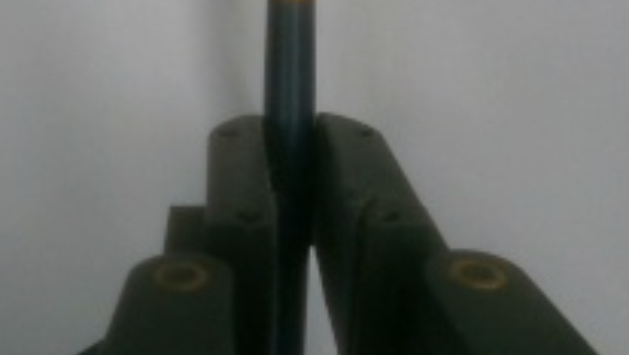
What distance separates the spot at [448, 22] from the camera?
148 mm

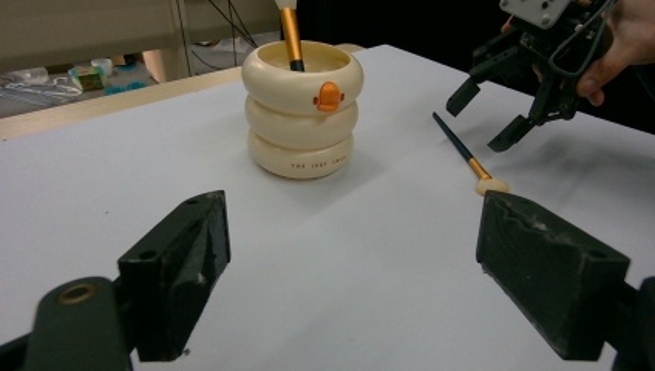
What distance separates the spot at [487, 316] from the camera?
219 mm

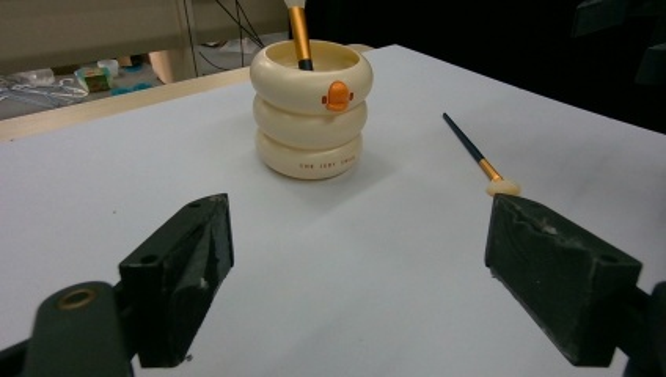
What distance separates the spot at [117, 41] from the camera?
1415 mm

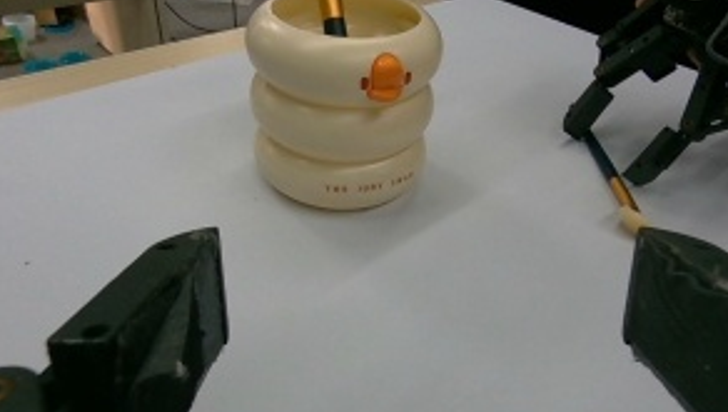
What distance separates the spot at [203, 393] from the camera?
216 mm

